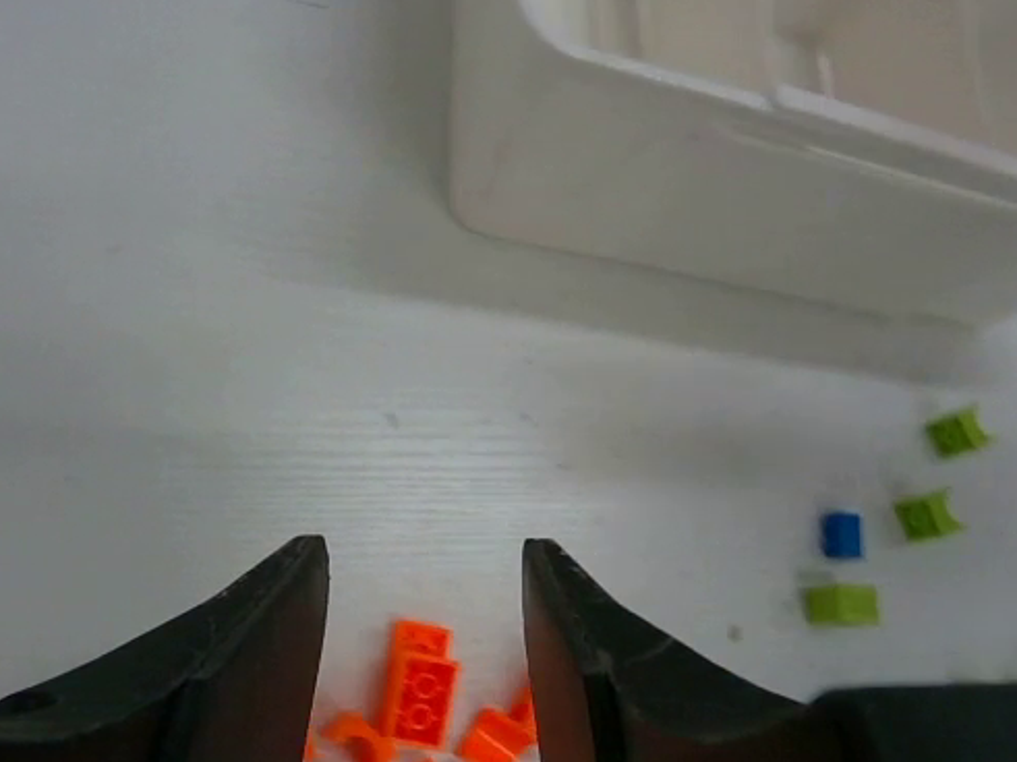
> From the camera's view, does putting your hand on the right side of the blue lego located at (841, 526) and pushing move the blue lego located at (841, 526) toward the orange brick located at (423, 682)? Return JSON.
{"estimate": "yes"}
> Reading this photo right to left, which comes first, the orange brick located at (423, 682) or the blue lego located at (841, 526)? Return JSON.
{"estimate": "the blue lego"}
